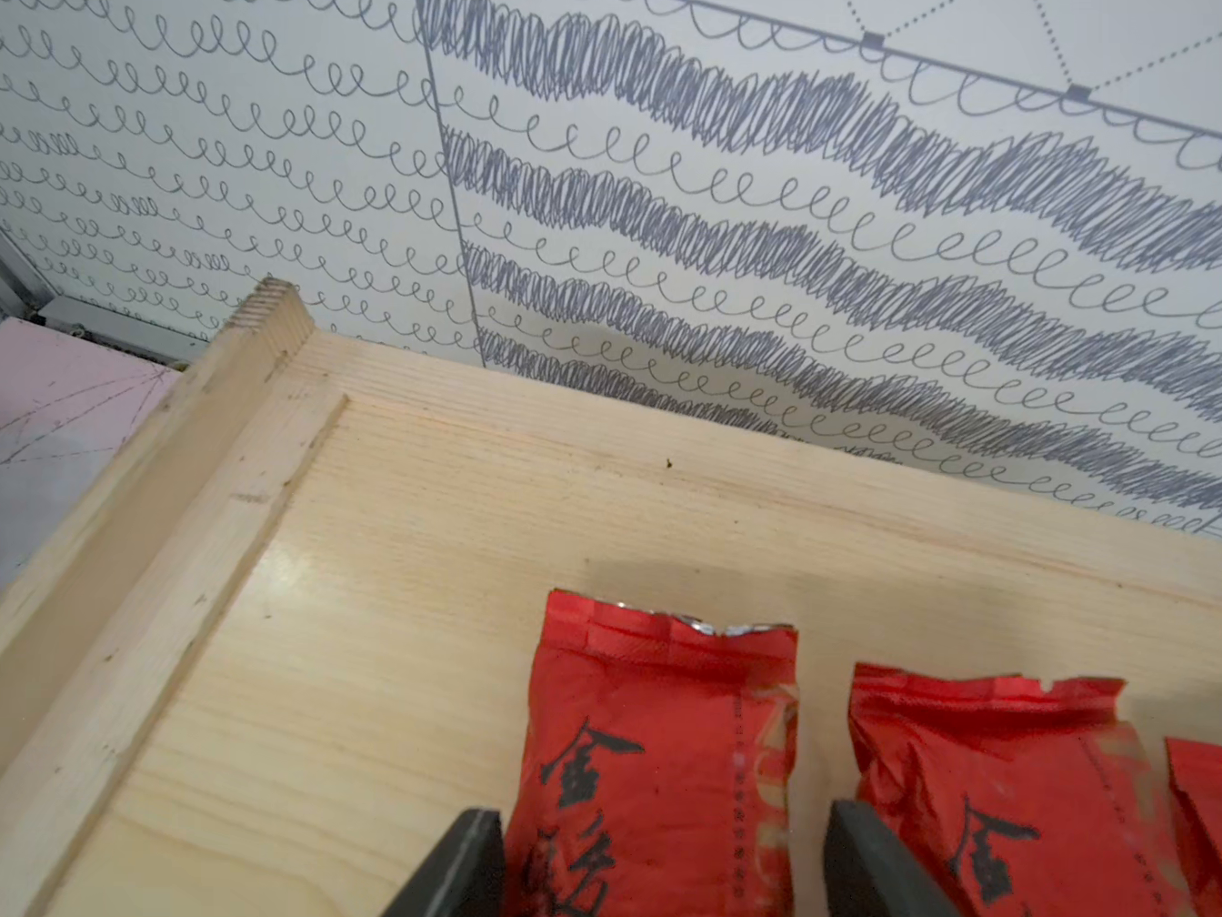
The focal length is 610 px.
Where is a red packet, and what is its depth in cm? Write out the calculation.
Pixel: (644, 710)
Edges: (510, 819), (788, 819)
Span in pixels = 788 - 510 = 278 px
True span ≈ 4.2 cm
Distance = focal length * true span / span in pixels = 610 * 4.2 / 278 = 9.2 cm
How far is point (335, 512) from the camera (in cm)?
14.9
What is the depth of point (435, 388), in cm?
16.9
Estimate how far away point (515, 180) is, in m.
0.284
